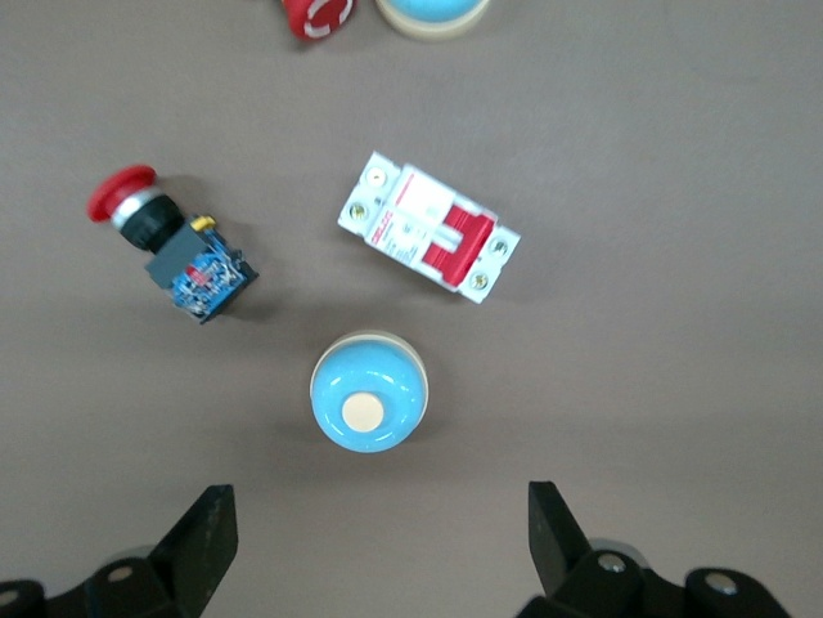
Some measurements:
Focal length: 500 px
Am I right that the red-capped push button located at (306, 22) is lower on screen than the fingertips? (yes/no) No
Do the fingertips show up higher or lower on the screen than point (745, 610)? Higher
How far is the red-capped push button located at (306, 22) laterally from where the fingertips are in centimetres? left: 3.8
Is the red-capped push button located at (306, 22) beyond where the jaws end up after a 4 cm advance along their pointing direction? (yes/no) Yes
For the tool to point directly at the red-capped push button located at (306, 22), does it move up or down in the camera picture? up
